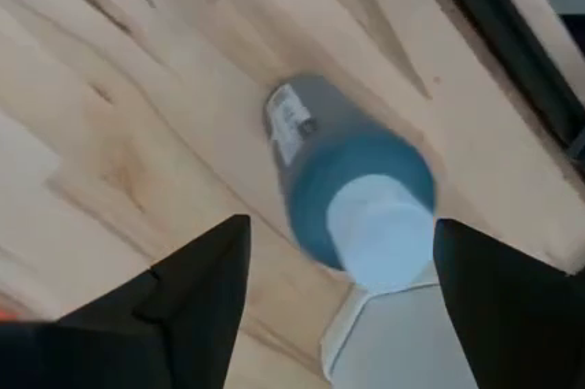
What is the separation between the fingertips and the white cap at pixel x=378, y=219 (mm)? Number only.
9
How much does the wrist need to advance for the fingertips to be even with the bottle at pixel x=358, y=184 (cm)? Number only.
1.4
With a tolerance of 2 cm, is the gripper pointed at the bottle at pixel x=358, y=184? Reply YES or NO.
YES
